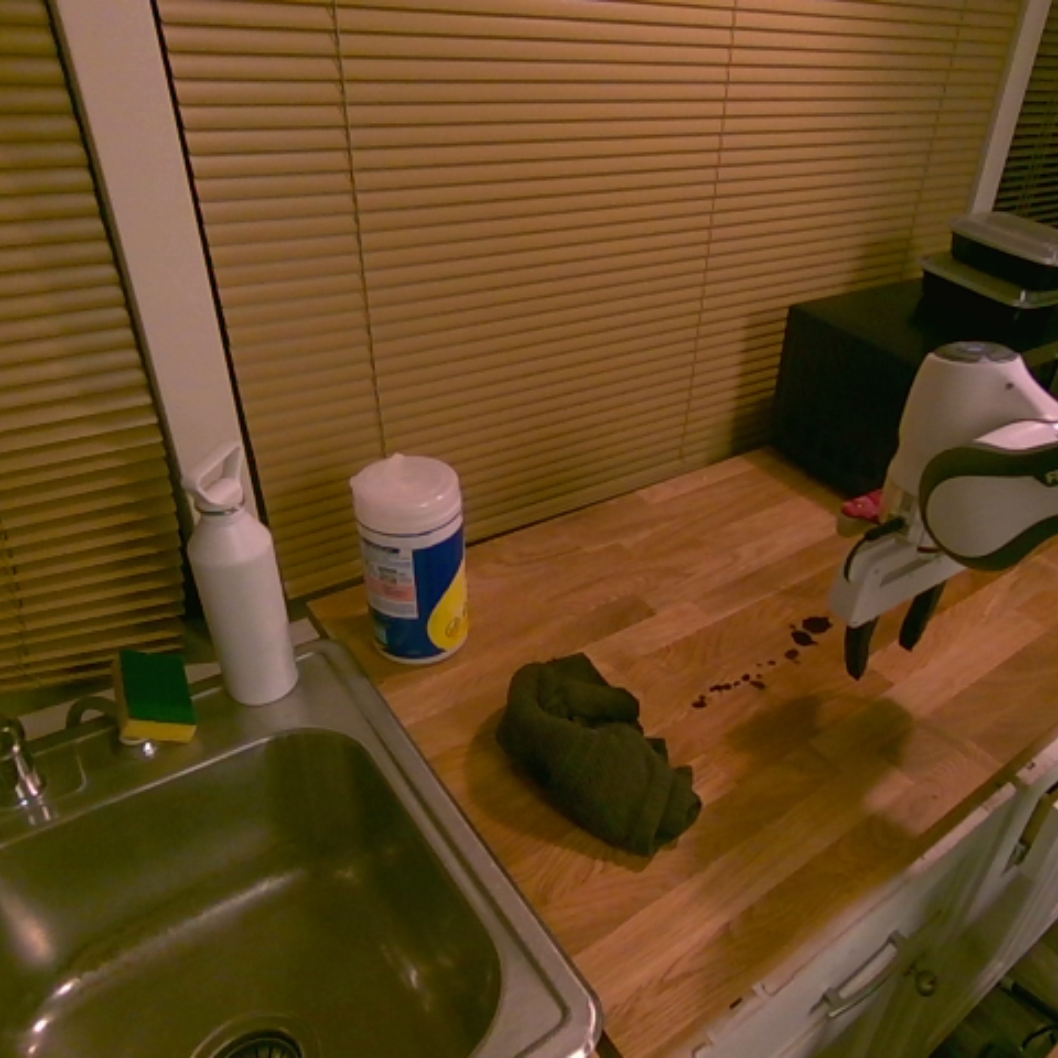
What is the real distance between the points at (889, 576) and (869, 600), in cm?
3.0
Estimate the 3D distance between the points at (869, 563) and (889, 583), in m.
0.04
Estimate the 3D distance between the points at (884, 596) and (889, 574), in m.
0.02
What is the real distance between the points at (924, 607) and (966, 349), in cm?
29.1
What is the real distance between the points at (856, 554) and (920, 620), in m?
0.19
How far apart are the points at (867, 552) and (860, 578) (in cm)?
2.4
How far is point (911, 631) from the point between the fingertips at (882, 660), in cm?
4.5
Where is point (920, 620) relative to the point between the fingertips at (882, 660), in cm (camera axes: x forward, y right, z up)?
-0.5, 3.8, 4.2
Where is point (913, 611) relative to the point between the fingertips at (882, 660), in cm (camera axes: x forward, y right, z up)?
-0.1, 3.2, 5.1
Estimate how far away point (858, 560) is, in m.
0.79
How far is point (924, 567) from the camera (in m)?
0.84
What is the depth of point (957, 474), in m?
0.65
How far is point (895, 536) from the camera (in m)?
0.81
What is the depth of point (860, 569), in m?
0.79
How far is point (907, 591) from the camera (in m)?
0.84
